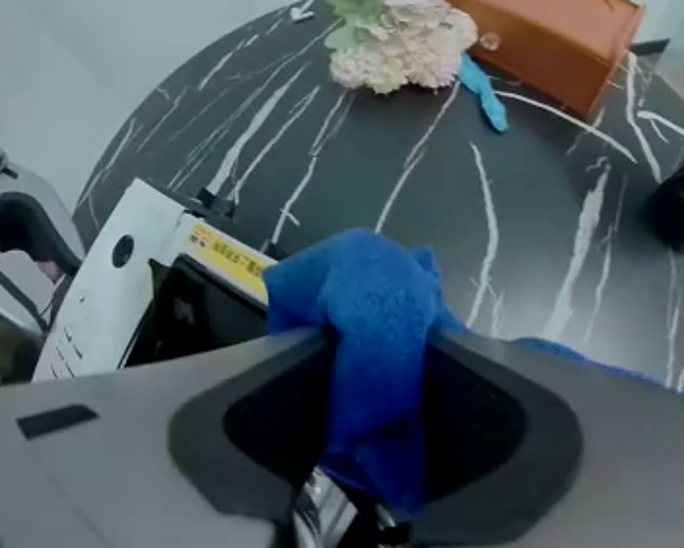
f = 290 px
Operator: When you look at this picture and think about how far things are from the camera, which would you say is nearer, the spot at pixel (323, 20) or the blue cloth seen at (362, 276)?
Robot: The blue cloth seen at (362, 276).
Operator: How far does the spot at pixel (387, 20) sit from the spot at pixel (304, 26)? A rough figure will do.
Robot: 22 cm.
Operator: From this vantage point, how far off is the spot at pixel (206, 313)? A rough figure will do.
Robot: 15 cm.
